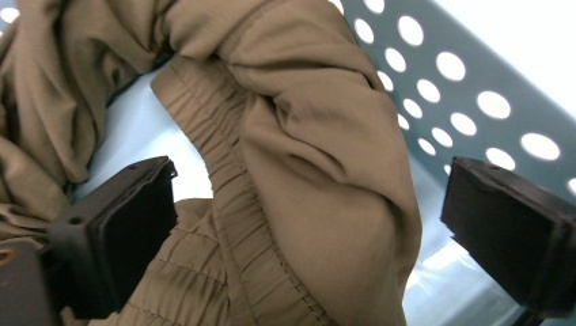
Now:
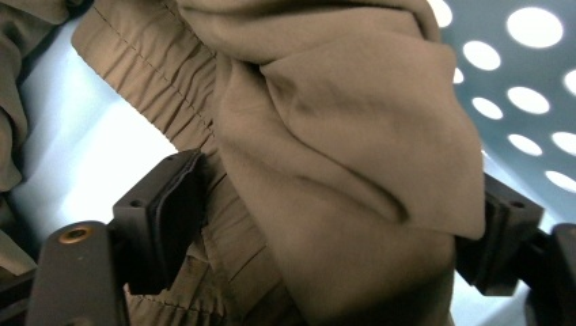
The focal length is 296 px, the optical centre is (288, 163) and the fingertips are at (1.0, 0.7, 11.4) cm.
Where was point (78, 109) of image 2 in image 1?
[142, 129]
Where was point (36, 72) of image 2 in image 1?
[117, 102]
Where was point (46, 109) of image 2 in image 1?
[119, 127]
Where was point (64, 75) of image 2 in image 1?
[138, 105]
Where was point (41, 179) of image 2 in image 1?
[101, 178]
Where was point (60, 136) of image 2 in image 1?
[124, 148]
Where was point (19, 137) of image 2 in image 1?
[96, 146]
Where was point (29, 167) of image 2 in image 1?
[94, 170]
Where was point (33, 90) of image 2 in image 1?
[113, 113]
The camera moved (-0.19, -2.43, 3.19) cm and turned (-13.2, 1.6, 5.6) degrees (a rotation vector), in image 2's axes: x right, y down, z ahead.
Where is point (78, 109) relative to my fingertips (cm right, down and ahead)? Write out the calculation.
Same point in image 1: (142, 129)
Lens distortion: small
Without the rotation = (142, 129) rotated by (13.2, -1.6, -5.6) degrees = (118, 72)
Parallax in x = 118 - 78 = 40 px
Pixels from centre = 118 - 288 = -170 px
Depth = (focal length · move right - pixels from centre · move ahead) / parallax = (296 · (-0.19) - (-170) · 3.19) / 40 = (-56.24 - (-542.3)) / 40 = 486.06 / 40 = 12.2 cm
Right of the camera ≈ -8.8 cm
Down from the camera ≈ -2.3 cm
From the fingertips = (right, down, depth) - fingertips = (-8.8, -2.3, 12.2) - (1.0, 0.7, 11.4) = (-9.8, -3.0, 0.8) cm
Between the fingers? no
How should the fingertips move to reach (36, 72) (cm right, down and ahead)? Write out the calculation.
Same point in image 1: (117, 102)
Lens distortion: small
Without the rotation = (117, 102) rotated by (13.2, -1.6, -5.6) degrees = (84, 44)
Parallax in x = 84 - 36 = 48 px
Pixels from centre = 84 - 288 = -204 px
Depth = (focal length · move right - pixels from centre · move ahead) / parallax = (296 · (-0.19) - (-204) · 3.19) / 48 = (-56.24 - (-650.76)) / 48 = 594.52 / 48 = 12.4 cm
Right of the camera = (x - centre x) · depth / focal length = (36 - 288) · 12.4 / 296 = -10.6 cm
Down from the camera = (y - centre y) · depth / focal length = (72 - 163) · 12.4 / 296 = -3.8 cm
From the fingertips = (right, down, depth) - fingertips = (-10.6, -3.8, 12.4) - (1.0, 0.7, 11.4) = (-11.6, -4.5, 1.0) cm
Between the fingers? no
